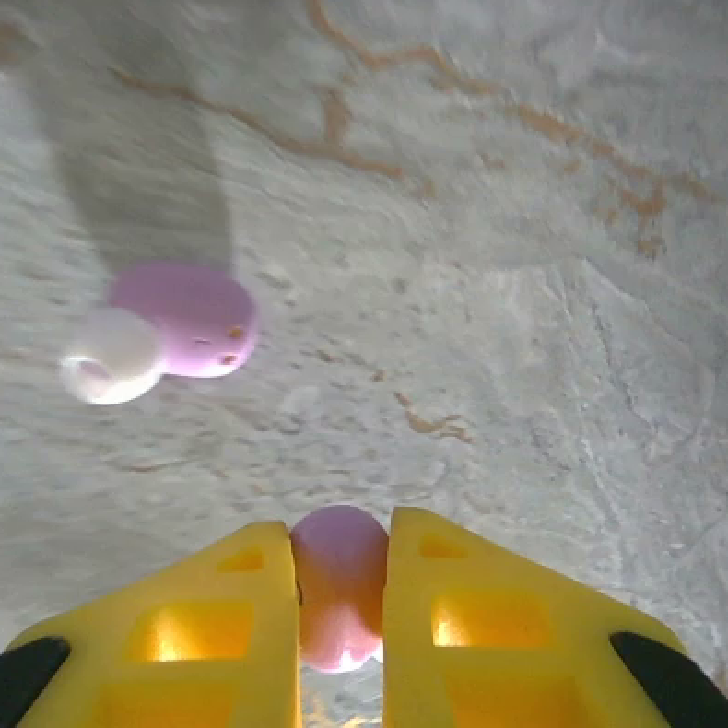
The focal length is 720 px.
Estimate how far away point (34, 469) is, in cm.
11.4
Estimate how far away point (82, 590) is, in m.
0.122
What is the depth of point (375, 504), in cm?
12.4
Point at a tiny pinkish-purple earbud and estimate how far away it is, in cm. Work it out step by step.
Pixel: (177, 317)
Edge pixels: (68, 350), (253, 301)
Size in the image = √((253 - 68)² + (350 - 301)²) = 191 px
Actual size ≈ 2.6 cm
Depth = focal length × actual size / size in the image = 720 × 2.6 / 191 = 9.8 cm
